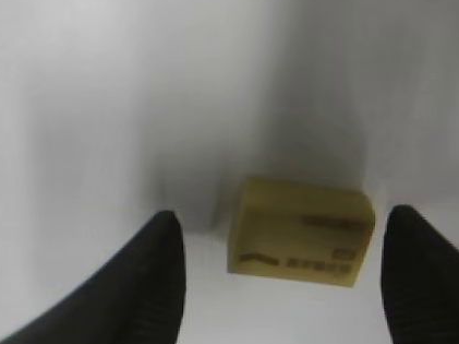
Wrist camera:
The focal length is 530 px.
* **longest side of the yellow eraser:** 3.2 cm
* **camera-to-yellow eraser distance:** 12.1 cm
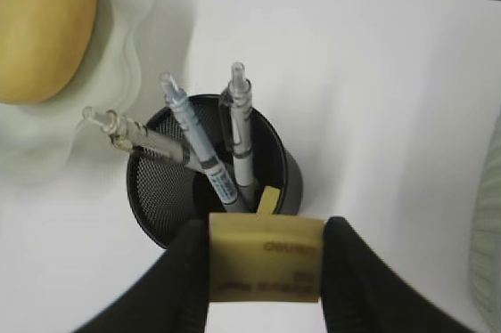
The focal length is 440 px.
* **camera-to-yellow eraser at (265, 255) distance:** 11.0 cm
